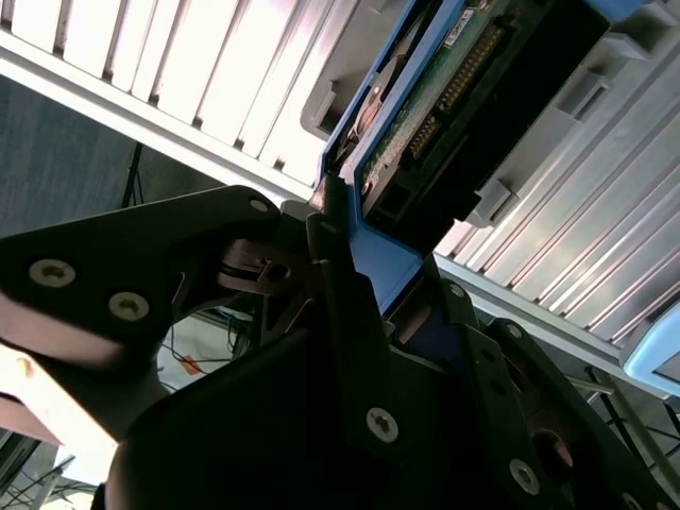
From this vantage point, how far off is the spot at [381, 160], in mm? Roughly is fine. 137
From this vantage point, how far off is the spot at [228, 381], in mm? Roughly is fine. 67
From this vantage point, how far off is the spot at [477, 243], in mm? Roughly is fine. 429
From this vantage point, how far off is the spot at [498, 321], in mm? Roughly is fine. 122
